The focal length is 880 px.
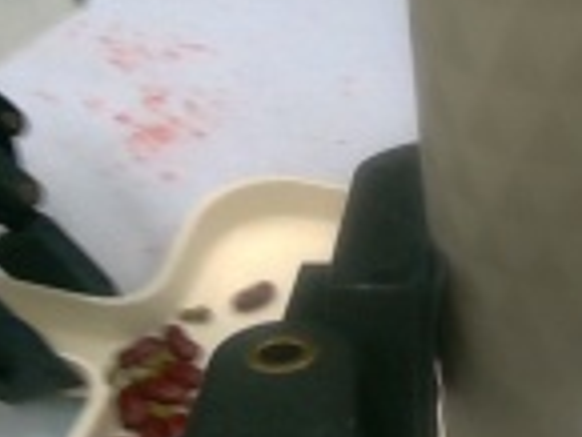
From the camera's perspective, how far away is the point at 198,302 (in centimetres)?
31.2

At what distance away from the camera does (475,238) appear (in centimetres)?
7.8

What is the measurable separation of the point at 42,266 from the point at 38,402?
4.2 cm

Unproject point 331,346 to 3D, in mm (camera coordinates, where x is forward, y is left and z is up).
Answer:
(73, -4, -11)

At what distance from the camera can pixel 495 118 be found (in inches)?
2.75

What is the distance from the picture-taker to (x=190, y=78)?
43.5 centimetres

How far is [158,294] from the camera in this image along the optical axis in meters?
0.292

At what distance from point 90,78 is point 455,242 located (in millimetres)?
376

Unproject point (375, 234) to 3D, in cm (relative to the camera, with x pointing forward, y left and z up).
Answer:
(8.4, -0.8, -0.2)

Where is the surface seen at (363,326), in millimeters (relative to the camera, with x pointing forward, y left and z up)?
(77, -7, -9)

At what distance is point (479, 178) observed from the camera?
74 millimetres

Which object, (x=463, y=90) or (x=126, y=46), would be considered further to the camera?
(x=126, y=46)

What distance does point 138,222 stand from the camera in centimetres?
34.9

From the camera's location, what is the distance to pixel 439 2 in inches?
2.66

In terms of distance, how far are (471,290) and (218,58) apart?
14.96 inches

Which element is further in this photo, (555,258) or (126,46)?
(126,46)

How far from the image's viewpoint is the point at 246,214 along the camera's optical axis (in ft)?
1.085

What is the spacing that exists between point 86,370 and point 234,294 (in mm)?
59

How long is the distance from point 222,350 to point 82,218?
0.289 meters
